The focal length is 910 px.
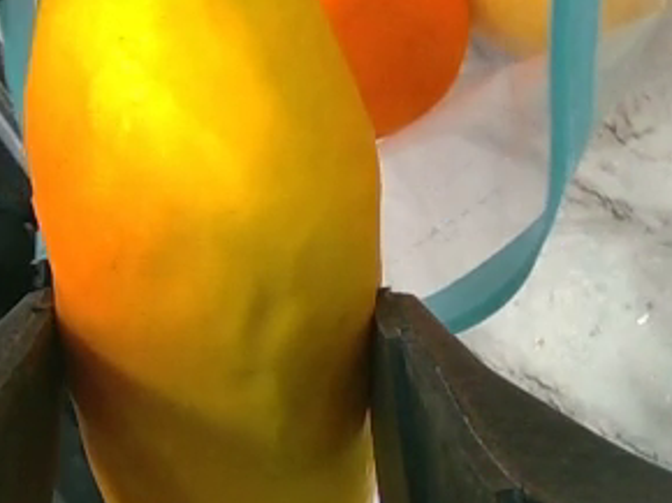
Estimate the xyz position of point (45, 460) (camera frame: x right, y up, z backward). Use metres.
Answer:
(-0.035, -0.025, -0.107)

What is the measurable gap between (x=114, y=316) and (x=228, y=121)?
1.19 inches

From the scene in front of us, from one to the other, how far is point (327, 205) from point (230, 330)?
20mm

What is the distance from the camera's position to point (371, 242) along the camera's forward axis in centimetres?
13.1

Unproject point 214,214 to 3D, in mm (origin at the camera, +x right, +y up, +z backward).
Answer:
(-15, 5, -111)

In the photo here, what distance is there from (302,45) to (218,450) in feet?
0.184

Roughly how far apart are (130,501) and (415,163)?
263 millimetres

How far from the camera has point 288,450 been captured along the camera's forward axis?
12.7 cm

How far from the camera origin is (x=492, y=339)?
368 millimetres

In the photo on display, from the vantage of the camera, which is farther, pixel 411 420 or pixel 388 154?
pixel 388 154

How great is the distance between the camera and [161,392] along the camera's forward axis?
0.400ft

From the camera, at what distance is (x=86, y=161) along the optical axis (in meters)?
0.113

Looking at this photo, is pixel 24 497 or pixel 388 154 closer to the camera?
pixel 24 497

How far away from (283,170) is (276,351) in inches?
0.94

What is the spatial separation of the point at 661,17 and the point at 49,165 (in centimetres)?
26.6

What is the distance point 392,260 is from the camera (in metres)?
0.390

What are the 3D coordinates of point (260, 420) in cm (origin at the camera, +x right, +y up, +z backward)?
(-1.0, -2.3, -12.3)

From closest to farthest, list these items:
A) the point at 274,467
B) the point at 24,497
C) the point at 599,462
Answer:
the point at 599,462 → the point at 24,497 → the point at 274,467

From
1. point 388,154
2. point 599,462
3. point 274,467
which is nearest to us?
point 599,462

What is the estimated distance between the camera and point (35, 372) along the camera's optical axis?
104mm

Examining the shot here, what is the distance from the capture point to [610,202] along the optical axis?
339 mm

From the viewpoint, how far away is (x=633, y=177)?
333 mm
